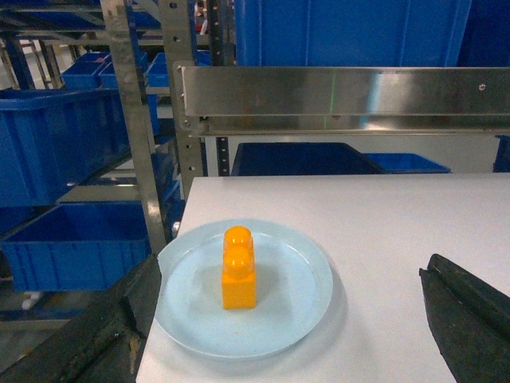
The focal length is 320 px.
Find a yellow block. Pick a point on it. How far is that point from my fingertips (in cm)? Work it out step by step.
Where the fingertips would meet: pixel (288, 271), depth ≈ 10.0 cm
Yellow block: pixel (237, 267), depth ≈ 28.3 cm
Ahead = object depth - fingertip depth = 28.3 - 10.0 = 18.3 cm
Right of the fingertips ≈ -2.9 cm
Down from the fingertips ≈ 3.8 cm
Total distance = √(ahead² + right² + down²) = √(18.3² + (-2.9)² + 3.8²) = 18.9 cm
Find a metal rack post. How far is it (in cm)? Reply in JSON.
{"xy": [140, 120], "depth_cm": 57.6}
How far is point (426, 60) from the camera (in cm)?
45.8
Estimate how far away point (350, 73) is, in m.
0.451
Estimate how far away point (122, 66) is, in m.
0.530
